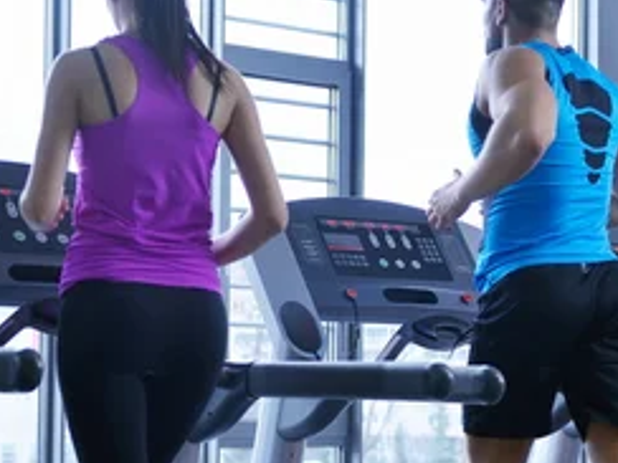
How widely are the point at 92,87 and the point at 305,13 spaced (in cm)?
302

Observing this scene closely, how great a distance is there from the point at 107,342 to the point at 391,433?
10.6 ft

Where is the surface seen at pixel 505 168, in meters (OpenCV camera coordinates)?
(0.37, -0.12, 3.17)

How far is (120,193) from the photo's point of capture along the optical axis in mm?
2745

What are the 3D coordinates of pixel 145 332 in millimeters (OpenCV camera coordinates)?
(-268, 166, 2725)

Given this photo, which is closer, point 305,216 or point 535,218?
point 535,218

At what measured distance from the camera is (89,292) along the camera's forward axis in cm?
273

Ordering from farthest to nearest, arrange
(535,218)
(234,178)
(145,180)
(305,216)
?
(234,178)
(305,216)
(535,218)
(145,180)

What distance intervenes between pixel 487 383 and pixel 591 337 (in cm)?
37

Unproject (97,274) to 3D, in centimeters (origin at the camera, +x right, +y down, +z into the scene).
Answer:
(-35, 7, 273)

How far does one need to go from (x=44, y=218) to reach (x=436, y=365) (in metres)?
0.72

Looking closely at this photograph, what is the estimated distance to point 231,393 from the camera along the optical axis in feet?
10.8

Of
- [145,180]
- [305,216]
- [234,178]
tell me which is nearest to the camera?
[145,180]

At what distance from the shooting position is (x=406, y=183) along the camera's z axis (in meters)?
5.95

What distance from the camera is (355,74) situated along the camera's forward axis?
574 cm

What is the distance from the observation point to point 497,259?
130 inches

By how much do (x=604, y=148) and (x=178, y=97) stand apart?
3.20 ft

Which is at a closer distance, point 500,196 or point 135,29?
point 135,29

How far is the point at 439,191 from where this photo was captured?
3326 mm

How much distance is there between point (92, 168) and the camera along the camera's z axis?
277 centimetres

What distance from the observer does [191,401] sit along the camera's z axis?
2.83 meters

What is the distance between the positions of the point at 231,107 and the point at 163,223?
26 cm

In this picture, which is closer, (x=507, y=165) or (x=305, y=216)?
(x=507, y=165)
